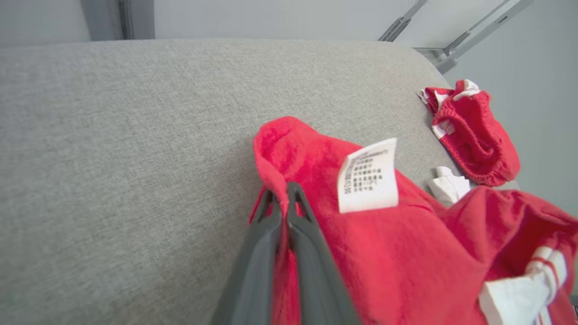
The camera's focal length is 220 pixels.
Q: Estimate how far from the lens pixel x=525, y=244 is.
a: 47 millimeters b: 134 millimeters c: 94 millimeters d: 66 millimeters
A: b
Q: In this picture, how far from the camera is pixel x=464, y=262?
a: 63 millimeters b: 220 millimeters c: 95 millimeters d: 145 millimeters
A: c
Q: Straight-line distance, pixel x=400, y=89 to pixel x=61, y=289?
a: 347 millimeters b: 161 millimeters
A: a
